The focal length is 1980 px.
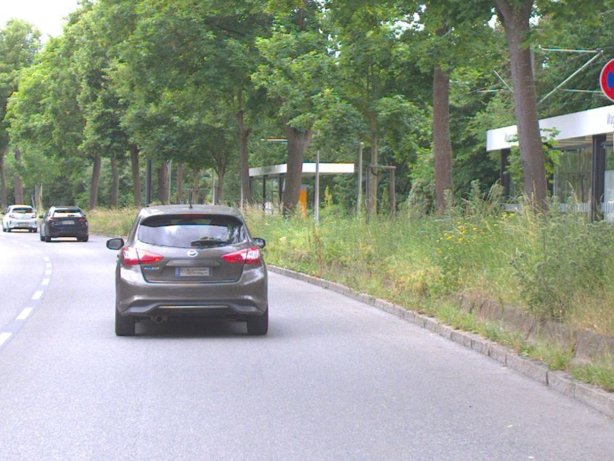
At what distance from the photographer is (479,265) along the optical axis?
24.7 metres

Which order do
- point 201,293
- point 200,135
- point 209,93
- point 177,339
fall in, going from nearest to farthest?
point 201,293 < point 177,339 < point 209,93 < point 200,135

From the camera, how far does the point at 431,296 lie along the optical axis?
2672 cm

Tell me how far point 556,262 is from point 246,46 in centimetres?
3374

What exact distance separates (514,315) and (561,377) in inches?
114

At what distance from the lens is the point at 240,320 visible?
859 inches

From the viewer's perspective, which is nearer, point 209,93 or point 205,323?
point 205,323

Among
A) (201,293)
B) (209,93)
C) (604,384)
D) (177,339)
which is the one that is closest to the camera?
(604,384)

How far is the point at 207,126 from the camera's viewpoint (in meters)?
71.8

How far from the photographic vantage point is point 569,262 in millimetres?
19949

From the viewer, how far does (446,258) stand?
30127 mm

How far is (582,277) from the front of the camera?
19185mm

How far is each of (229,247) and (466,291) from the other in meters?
4.40

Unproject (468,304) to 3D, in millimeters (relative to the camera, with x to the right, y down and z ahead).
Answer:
(1891, 852, 23278)

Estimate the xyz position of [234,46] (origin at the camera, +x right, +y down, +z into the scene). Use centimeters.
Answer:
(-202, -509, 5518)

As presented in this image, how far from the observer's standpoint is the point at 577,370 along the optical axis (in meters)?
16.7

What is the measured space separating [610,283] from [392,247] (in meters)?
16.3

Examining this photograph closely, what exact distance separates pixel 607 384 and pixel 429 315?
9888mm

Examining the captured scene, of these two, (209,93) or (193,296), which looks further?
(209,93)

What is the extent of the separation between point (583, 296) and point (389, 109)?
23.3 meters

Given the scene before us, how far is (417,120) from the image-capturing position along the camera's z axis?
40.9 meters

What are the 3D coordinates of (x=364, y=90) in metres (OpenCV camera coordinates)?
(1.28, -3.12, 44.63)

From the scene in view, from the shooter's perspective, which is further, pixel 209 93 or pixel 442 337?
pixel 209 93
